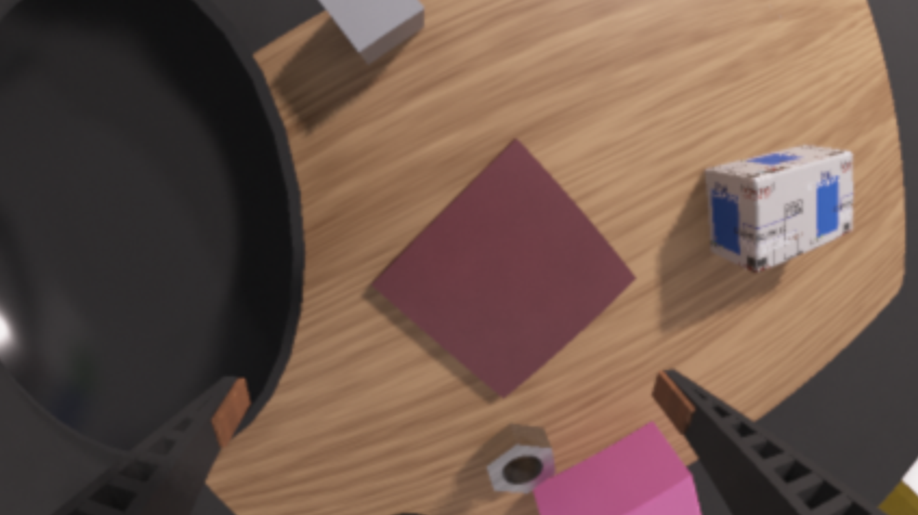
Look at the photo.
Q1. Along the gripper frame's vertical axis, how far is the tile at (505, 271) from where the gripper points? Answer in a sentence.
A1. Go 0.019 m up.

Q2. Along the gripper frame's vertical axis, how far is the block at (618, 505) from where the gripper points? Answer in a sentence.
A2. Go 0.067 m down.

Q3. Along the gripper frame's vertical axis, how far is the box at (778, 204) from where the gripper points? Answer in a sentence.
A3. Go 0.049 m up.

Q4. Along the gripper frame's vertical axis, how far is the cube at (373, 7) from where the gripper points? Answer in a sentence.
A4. Go 0.096 m up.

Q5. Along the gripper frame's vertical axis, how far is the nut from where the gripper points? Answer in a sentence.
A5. Go 0.067 m down.

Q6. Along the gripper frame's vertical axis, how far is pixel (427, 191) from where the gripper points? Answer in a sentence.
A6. Go 0.043 m up.

